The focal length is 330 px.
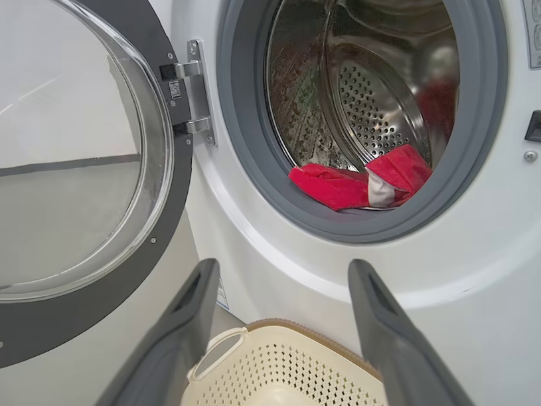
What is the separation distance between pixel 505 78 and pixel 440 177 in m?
0.089

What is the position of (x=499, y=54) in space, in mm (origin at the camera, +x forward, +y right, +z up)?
(227, 162, 106)

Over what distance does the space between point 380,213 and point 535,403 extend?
228 millimetres

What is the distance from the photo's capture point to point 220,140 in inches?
19.27

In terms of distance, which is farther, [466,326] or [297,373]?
[297,373]

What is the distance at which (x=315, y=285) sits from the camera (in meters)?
0.440

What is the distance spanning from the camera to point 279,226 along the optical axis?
47.2 centimetres

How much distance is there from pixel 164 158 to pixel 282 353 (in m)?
0.352

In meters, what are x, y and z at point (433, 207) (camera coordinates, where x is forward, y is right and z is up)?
(0.301, 0.151, -0.004)

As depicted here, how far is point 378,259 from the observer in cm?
37.0

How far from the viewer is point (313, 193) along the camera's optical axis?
467 mm

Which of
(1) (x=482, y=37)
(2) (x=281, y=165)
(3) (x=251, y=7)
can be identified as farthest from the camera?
(2) (x=281, y=165)

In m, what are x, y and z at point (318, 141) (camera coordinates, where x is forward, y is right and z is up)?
(0.642, 0.094, 0.120)

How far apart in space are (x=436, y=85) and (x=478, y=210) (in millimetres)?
379

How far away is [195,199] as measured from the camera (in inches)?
22.71

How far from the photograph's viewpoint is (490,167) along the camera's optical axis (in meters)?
0.259

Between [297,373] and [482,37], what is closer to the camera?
[482,37]

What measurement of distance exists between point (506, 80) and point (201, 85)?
360 millimetres

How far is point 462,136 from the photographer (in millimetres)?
260

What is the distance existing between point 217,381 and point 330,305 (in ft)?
0.669

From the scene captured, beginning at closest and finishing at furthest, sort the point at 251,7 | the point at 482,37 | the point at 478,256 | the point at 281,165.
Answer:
the point at 482,37 → the point at 478,256 → the point at 251,7 → the point at 281,165

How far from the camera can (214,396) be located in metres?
0.462

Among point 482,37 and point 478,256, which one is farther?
point 478,256
